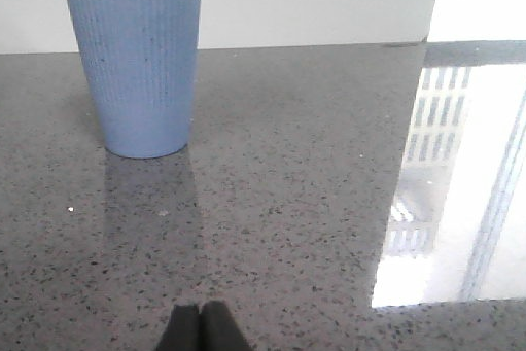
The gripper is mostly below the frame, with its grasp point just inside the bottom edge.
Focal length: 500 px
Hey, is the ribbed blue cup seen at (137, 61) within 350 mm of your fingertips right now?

yes

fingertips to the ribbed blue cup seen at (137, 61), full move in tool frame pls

left by 35 mm, then up by 48 mm, then forward by 184 mm

